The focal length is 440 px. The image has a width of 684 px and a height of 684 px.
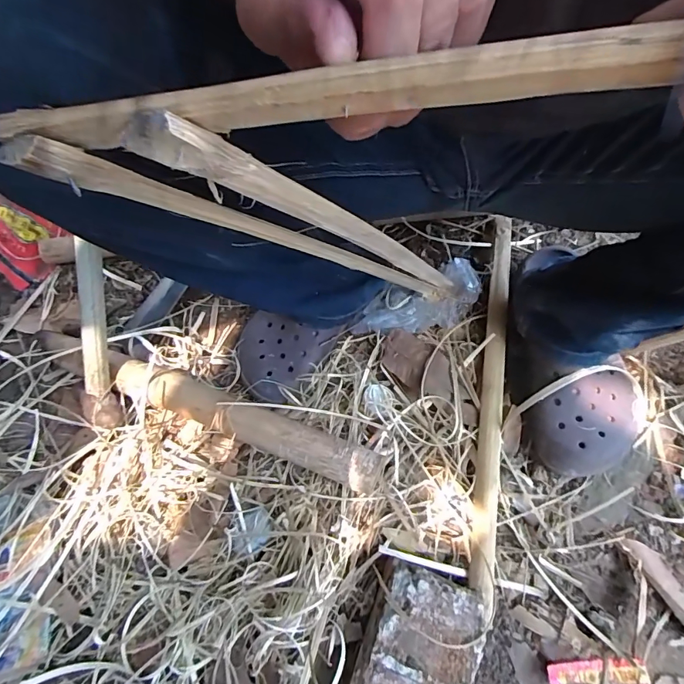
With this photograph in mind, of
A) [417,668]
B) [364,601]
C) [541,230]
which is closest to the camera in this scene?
[417,668]

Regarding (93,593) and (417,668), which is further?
(93,593)

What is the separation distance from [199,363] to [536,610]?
1.533ft

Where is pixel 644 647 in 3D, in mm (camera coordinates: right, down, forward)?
(279, 282, 402)

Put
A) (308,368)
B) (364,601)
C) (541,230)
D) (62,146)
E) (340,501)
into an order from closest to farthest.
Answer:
(62,146) < (364,601) < (340,501) < (308,368) < (541,230)

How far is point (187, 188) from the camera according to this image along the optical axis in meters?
0.198

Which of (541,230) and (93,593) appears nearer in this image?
(93,593)

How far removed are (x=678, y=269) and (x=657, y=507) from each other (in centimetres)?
27.6

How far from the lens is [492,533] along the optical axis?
44.6cm

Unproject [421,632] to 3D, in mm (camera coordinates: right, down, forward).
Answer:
(69, 251, 376)

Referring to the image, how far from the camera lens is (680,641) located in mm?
408

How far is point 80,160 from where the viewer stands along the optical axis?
157 millimetres

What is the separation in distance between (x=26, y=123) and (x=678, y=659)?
0.616 m

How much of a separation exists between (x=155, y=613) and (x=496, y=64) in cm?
51.3

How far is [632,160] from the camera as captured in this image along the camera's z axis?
0.302 meters

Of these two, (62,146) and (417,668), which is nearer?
(62,146)

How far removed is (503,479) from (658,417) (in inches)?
7.65

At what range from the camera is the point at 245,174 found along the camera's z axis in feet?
0.554

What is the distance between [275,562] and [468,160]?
0.414 meters

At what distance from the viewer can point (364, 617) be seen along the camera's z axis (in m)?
0.423

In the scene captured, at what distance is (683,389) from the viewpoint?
19.99 inches

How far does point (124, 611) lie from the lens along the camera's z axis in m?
0.440

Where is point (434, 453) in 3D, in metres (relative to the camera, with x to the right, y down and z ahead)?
(0.108, 0.130, 0.508)
